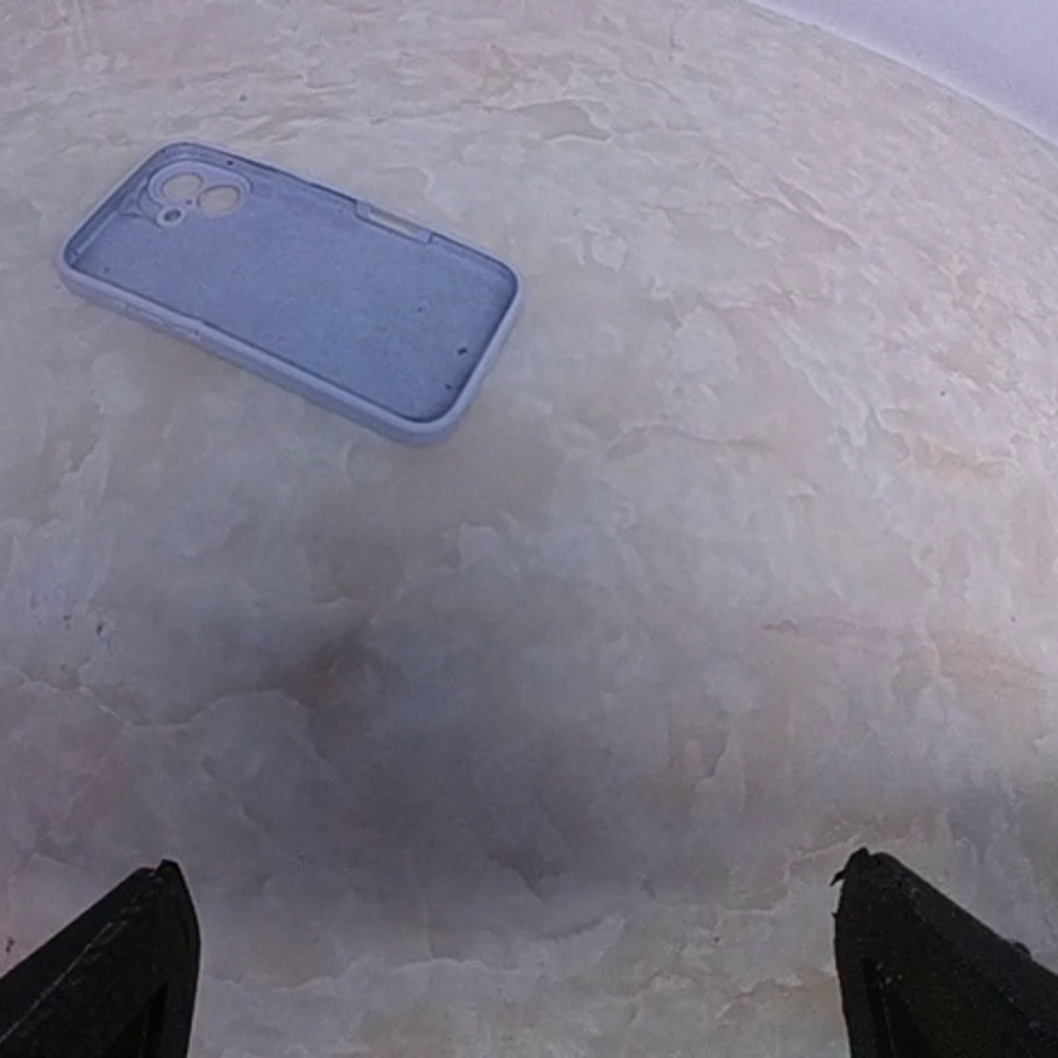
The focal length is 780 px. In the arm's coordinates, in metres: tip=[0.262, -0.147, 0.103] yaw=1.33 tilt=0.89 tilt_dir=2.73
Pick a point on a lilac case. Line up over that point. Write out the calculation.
Lilac case: at (294, 287)
Spot straight below the gripper: (431, 888)
Gap right in the image ≈ -0.049 m
Gap up in the image ≈ 0.177 m
Image right, in the arm's axes = (cos(yaw), sin(yaw)) = (cos(1.33), sin(1.33)) = (0.238, 0.971)
Image up, in the arm's axes = (-sin(yaw), cos(yaw)) = (-0.971, 0.238)
Move = gap right * image right + gap up * image up = -0.049 * (0.238, 0.971) + 0.177 * (-0.971, 0.238) = (-0.184, -0.005) m
Target = tip + move = (0.262, -0.147) + (-0.184, -0.005) = (0.078, -0.152) m
Distance to move = sqrt((-0.184)^2 + (-0.005)^2) = 0.184 m
Already lined up (within 0.02 m)? 0.184 >= 0.02, so no
